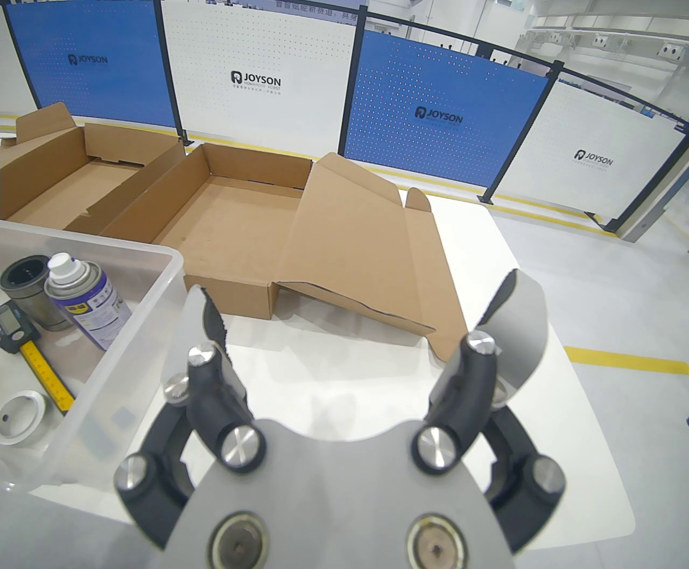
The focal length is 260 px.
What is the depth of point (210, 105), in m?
2.132
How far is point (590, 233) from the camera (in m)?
2.375
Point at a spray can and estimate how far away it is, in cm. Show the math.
Pixel: (79, 287)
Edge pixels: (67, 314), (106, 276)
Span in the image = √((106 - 67)² + (314 - 276)²) = 54 px
Actual span ≈ 4.5 cm
Distance from the camera = focal length × actual span / span in the image = 260 × 4.5 / 54 = 21.7 cm
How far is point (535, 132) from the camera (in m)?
2.034
